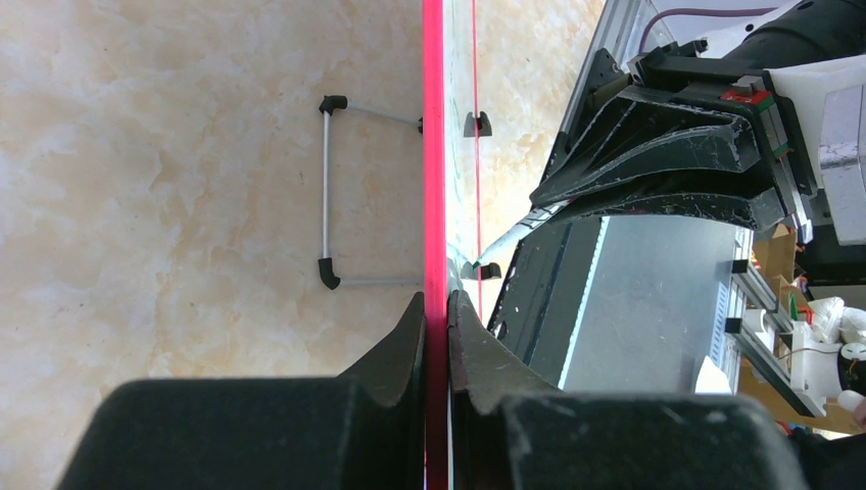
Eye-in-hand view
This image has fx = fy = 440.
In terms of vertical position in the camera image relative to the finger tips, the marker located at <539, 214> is further up.
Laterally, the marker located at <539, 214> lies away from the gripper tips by 6 cm to the right.
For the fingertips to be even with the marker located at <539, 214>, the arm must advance 11 cm.
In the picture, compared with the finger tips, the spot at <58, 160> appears higher.
